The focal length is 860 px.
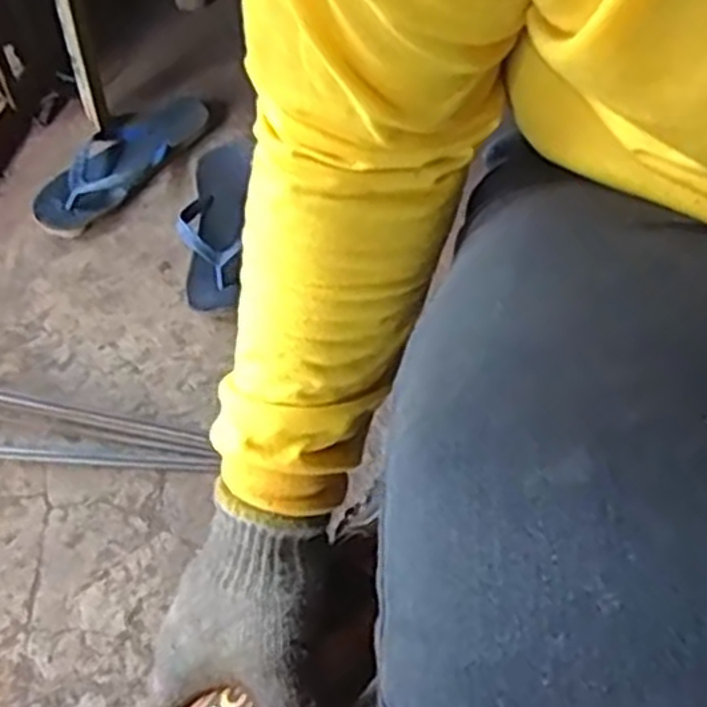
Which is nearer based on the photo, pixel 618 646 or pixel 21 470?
pixel 618 646

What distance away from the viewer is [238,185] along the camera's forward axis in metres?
0.889

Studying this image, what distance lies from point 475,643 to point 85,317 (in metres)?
0.692

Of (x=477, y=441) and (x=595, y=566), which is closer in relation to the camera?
(x=595, y=566)

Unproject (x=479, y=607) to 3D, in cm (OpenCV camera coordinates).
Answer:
(2.5, 5.1, 17.5)

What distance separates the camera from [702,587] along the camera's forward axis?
0.149 m

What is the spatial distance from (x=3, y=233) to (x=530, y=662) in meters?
0.836

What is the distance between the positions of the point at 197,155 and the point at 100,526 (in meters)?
0.433

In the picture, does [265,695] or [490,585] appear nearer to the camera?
[490,585]

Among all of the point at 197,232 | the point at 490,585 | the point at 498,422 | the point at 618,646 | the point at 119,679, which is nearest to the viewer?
the point at 618,646

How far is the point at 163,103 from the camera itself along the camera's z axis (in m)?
1.004

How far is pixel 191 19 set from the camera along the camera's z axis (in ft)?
3.703

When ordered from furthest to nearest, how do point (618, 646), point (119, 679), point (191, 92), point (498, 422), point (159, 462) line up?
point (191, 92) → point (159, 462) → point (119, 679) → point (498, 422) → point (618, 646)

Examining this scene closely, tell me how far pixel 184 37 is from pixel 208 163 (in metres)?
0.293

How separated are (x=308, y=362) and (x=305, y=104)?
4.83 inches

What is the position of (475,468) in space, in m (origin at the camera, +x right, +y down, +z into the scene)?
(0.028, 0.026, 0.198)

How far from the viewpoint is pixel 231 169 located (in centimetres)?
89.7

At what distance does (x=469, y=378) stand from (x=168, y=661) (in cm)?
27.4

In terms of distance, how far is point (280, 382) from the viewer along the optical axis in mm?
406

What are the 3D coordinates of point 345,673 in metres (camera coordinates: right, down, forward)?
(-0.004, 0.158, 0.434)

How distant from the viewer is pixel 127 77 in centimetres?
104.4

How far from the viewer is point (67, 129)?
0.998 m

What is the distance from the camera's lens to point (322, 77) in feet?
1.035
